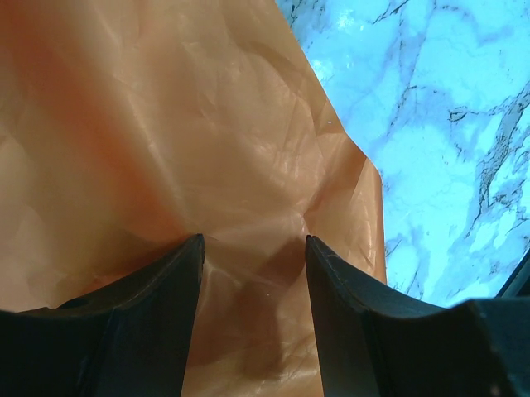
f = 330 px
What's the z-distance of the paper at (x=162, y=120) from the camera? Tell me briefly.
It's about 129 mm away.
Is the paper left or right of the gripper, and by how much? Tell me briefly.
Roughly 35 mm left for the paper.
